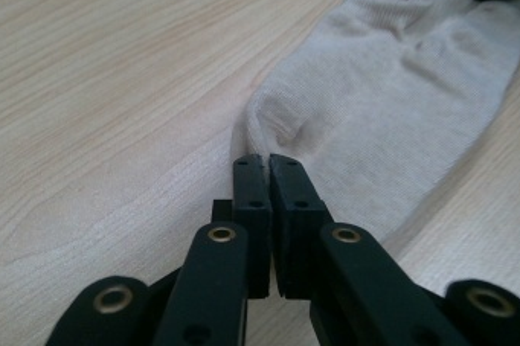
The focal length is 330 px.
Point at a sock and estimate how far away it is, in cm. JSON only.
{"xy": [375, 105], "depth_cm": 14.4}
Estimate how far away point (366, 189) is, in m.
0.119
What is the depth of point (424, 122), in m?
0.137
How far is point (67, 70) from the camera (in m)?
0.165
